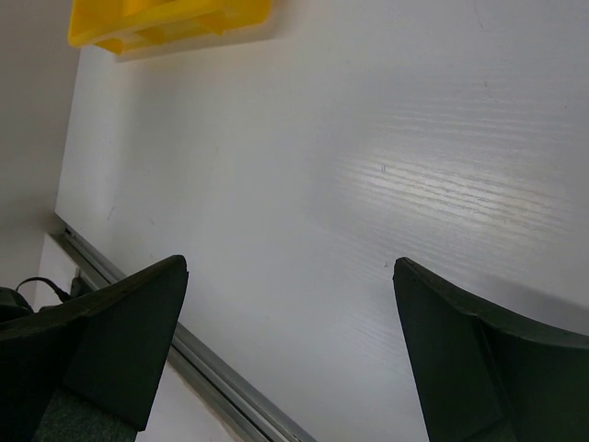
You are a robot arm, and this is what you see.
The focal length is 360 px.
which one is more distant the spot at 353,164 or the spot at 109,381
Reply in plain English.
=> It's the spot at 353,164.
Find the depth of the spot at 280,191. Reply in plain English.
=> Around 29.3 centimeters.
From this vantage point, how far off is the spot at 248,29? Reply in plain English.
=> It's about 33.7 centimeters away.
